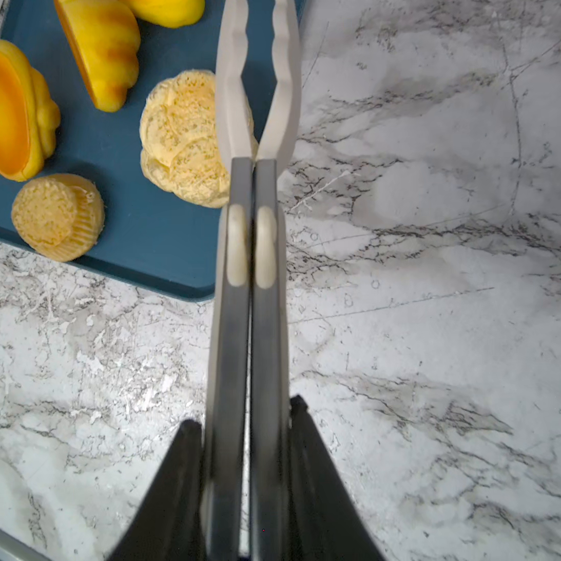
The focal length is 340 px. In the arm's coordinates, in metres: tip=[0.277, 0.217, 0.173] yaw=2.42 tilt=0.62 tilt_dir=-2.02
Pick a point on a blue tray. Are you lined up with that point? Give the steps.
Blue tray: pixel (156, 247)
Spot straight below the gripper: (243, 440)
Offset right in the image ≈ -0.102 m
Offset up in the image ≈ 0.071 m
Image right, in the arm's axes = (cos(yaw), sin(yaw)) = (cos(2.42), sin(2.42)) = (-0.751, 0.661)
Image up, in the arm's axes = (-sin(yaw), cos(yaw)) = (-0.661, -0.751)
Move = offset right × image right + offset up × image up = -0.102 × (-0.751, 0.661) + 0.071 × (-0.661, -0.751) = (0.030, -0.121) m
New position = tip + move = (0.277, 0.217) + (0.030, -0.121) = (0.307, 0.096) m
Length of the move = √(0.030² + (-0.121)²) = 0.125 m
Lined up (within 0.02 m)? 0.125 ≥ 0.02, so no
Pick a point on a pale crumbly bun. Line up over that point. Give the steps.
Pale crumbly bun: pixel (56, 213)
Spot straight below the gripper: (243, 440)
Offset right in the image ≈ -0.166 m
Offset up in the image ≈ 0.091 m
Image right, in the arm's axes = (cos(yaw), sin(yaw)) = (cos(2.42), sin(2.42)) = (-0.751, 0.661)
Image up, in the arm's axes = (-sin(yaw), cos(yaw)) = (-0.661, -0.751)
Move = offset right × image right + offset up × image up = -0.166 × (-0.751, 0.661) + 0.091 × (-0.661, -0.751) = (0.065, -0.178) m
New position = tip + move = (0.277, 0.217) + (0.065, -0.178) = (0.342, 0.039) m
Length of the move = √(0.065² + (-0.178)²) = 0.189 m
Already lined up (within 0.02 m)? 0.189 ≥ 0.02, so no
